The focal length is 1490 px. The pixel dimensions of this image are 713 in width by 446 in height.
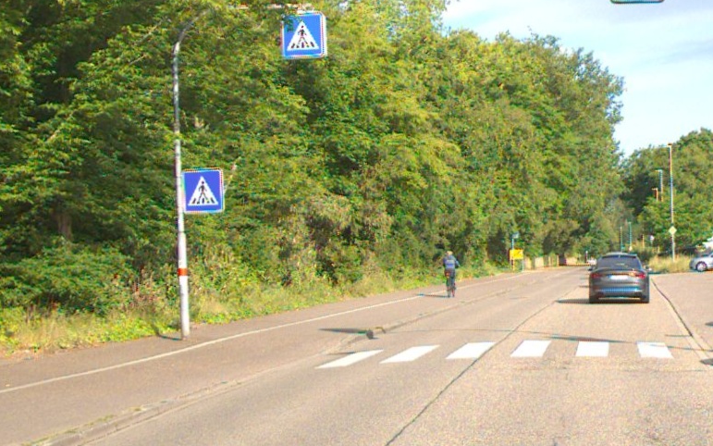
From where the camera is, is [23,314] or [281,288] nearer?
[23,314]

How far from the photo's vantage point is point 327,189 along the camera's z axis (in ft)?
182

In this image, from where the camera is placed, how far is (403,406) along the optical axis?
16.3 metres

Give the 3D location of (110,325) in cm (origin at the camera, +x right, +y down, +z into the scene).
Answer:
(-488, 196, 3088)

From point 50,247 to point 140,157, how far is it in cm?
570

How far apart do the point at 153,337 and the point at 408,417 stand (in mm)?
16466

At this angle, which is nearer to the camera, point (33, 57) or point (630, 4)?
point (630, 4)

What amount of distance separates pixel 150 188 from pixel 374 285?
2642 cm

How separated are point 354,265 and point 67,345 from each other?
99.2ft

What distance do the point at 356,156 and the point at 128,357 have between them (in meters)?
29.6

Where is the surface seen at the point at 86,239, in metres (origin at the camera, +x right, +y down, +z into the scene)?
(-6.16, 0.36, 35.63)

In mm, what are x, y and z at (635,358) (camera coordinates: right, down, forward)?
(4409, 2048, 23339)

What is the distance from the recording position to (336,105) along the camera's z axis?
5643 centimetres

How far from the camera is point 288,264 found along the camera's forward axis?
167 ft

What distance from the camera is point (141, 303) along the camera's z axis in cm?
3470

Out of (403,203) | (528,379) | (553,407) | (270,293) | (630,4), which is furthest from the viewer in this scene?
(403,203)

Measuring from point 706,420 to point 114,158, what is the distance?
18346mm

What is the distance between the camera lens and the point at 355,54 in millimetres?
53103

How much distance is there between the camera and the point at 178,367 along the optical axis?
25111 mm

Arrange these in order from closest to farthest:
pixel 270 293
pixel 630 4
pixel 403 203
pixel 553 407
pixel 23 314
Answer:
pixel 553 407, pixel 630 4, pixel 23 314, pixel 270 293, pixel 403 203

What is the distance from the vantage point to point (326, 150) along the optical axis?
182 ft

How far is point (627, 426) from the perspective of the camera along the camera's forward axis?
1361 cm

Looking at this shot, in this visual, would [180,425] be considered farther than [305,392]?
No
